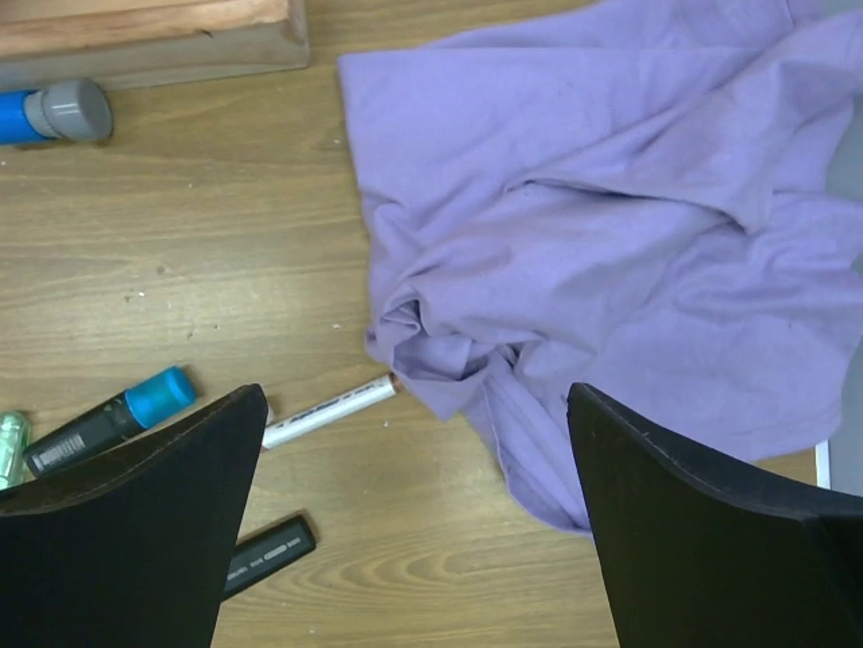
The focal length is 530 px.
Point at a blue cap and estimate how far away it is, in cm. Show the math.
Pixel: (166, 394)
Edge pixels: (131, 413), (189, 382)
Span in pixels = sqrt((189 - 131)^2 + (413 - 382)^2) = 66 px
Physical span: about 3.8 cm
Distance from the camera = focal length * physical span / span in pixels = 530 * 3.8 / 66 = 30.5 cm
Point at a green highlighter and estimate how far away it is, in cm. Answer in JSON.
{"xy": [14, 424], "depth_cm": 31.4}
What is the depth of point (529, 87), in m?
0.311
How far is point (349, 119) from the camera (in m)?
0.308
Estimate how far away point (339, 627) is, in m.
0.334
